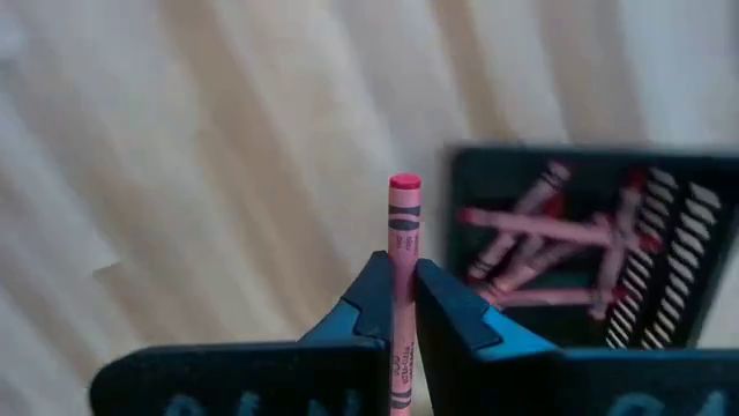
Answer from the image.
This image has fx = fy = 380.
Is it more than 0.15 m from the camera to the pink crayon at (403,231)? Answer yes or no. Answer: no
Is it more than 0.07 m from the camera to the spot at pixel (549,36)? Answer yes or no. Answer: yes
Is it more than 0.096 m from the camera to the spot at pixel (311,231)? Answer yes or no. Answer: yes
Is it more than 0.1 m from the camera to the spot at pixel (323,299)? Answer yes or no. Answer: yes
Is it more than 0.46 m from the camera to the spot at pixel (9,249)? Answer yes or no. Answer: no
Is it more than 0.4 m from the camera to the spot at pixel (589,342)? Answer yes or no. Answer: no
